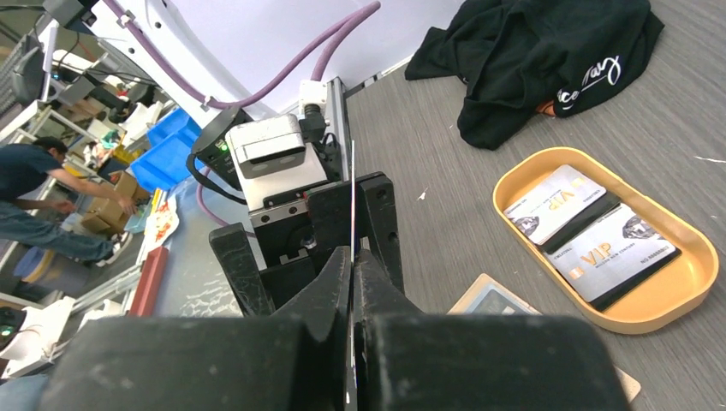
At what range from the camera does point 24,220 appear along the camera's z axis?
2.433 metres

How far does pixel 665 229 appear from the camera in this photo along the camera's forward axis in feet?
1.030

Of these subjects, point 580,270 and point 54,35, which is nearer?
point 580,270

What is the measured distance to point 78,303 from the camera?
0.862m

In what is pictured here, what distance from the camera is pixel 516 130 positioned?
46.9 cm

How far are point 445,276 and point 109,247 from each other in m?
3.269

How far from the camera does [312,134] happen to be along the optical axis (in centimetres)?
23.6

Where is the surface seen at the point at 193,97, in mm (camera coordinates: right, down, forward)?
(-164, -112, 367)

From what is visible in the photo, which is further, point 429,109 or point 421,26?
point 421,26

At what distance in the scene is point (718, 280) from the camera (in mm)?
291

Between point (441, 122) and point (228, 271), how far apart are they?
425 millimetres

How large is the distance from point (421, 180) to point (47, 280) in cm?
356.2

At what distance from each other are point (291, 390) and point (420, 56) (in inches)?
27.24

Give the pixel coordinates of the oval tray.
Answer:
(659, 303)

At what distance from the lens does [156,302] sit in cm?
72.0

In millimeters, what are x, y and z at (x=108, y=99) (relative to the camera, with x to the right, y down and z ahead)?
(-876, -386, 1283)

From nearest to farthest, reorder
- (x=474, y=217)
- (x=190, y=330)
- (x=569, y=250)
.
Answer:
(x=190, y=330)
(x=569, y=250)
(x=474, y=217)

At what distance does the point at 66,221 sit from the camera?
9.725ft
